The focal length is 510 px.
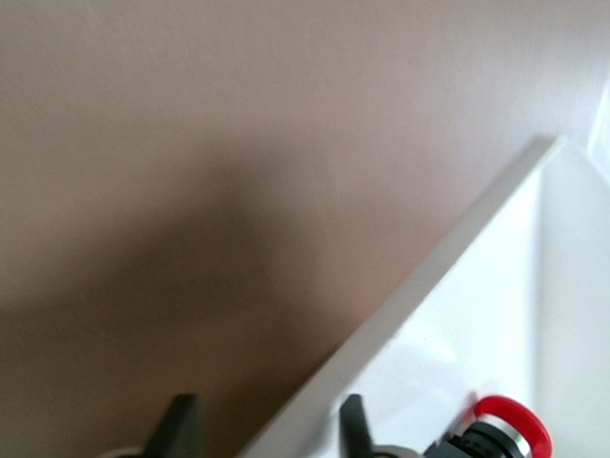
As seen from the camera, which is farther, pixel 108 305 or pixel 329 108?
pixel 329 108

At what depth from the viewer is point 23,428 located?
25.5 cm

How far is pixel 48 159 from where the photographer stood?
22.7 cm

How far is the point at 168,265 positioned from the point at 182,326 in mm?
43

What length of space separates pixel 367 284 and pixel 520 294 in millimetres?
147

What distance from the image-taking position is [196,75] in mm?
266

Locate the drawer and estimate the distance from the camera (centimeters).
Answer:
(561, 304), 32.1 centimeters

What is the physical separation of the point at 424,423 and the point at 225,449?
16.5 cm

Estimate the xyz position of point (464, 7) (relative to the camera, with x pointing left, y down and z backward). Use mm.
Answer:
(-128, -178, -409)

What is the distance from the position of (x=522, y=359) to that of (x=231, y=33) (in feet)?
0.897

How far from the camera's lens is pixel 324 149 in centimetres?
34.6

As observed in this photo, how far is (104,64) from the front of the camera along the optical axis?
232 mm

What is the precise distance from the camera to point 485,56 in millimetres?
452

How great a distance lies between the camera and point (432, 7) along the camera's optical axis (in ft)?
1.252

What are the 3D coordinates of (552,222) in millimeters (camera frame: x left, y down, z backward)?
(-136, -4, -281)

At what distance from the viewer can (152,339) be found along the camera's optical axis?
0.966ft

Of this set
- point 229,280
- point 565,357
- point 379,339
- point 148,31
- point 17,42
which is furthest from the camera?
point 565,357

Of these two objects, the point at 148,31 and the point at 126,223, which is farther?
the point at 126,223
